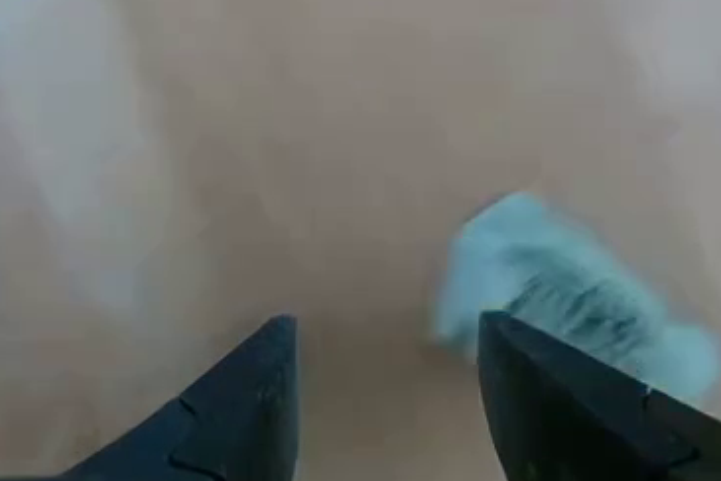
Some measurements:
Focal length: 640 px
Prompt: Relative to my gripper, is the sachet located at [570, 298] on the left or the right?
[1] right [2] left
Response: 1

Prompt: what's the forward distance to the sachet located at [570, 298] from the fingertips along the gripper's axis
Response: 14 mm.

